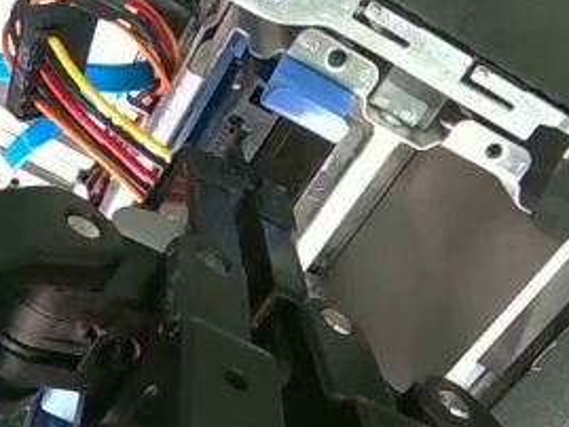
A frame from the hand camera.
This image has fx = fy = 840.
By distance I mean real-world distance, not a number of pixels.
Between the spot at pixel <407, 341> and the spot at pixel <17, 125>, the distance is 7.0 in.
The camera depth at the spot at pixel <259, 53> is 6.5 in.
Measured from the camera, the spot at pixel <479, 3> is 5.6 in away.
